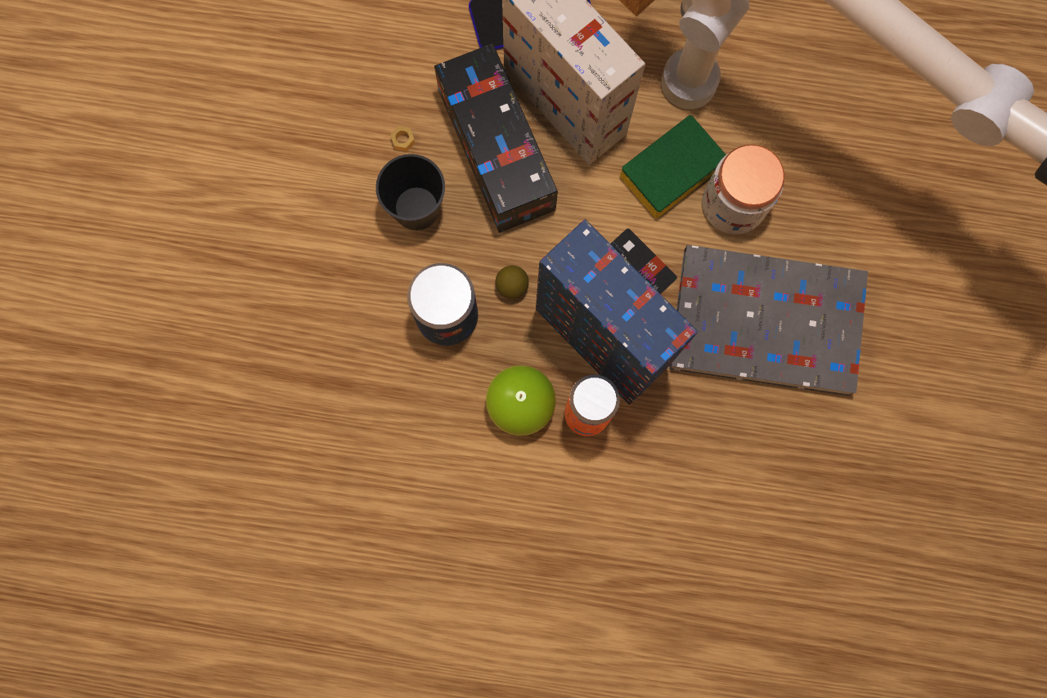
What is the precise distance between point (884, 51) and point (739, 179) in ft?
1.026

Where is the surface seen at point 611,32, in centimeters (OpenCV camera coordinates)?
(9.2, -33.3, 115.3)

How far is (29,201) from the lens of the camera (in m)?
1.327

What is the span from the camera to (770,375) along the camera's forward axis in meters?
1.270

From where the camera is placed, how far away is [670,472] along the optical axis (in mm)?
1274

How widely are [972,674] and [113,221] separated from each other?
3.713 ft

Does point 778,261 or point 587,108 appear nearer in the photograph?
point 587,108

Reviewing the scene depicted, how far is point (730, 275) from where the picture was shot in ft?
4.235

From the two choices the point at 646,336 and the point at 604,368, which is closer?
the point at 646,336

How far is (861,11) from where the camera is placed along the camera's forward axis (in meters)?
1.005

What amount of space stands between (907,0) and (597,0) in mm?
390

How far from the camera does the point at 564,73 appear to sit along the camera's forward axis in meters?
1.180

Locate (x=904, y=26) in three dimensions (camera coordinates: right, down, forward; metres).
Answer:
(0.349, -0.296, 1.005)

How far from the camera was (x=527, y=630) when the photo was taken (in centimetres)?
124.1

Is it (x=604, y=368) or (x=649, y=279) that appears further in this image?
(x=649, y=279)

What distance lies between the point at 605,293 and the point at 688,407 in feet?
0.880

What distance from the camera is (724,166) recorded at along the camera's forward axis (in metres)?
1.227
